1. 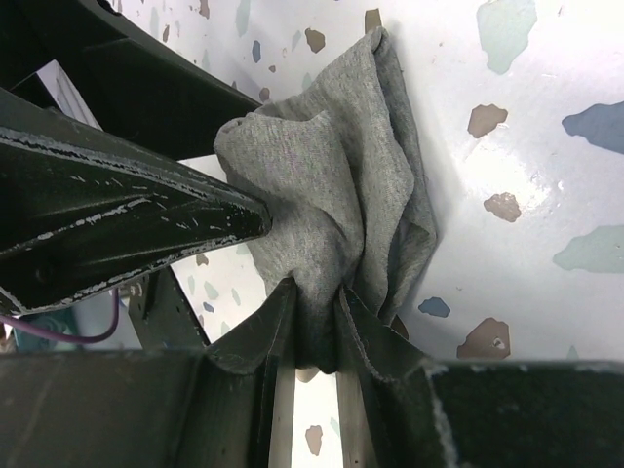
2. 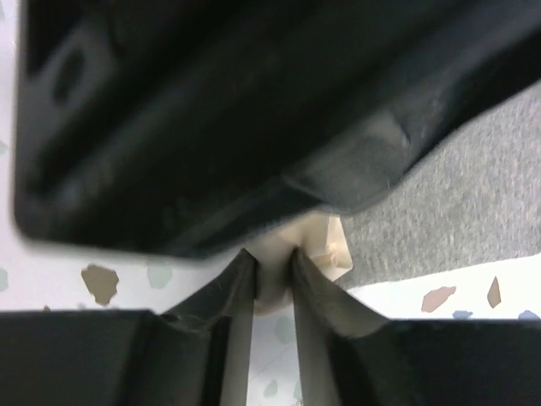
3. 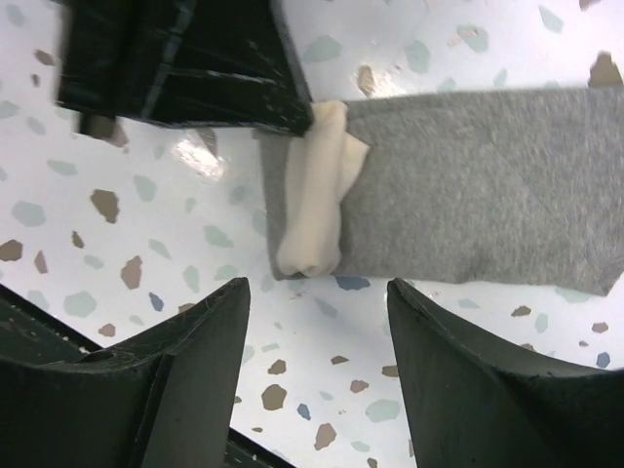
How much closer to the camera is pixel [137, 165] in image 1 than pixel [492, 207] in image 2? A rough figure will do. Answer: 58 mm
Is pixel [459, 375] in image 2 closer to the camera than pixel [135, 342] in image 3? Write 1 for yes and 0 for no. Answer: 1
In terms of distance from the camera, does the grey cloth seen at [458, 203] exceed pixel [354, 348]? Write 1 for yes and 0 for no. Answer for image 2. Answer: 1
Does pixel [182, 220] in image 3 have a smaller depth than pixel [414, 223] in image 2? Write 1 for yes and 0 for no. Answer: 0
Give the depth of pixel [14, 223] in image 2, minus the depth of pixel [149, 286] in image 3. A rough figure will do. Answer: -80 mm
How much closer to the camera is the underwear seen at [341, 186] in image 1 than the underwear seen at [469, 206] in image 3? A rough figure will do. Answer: 72 mm
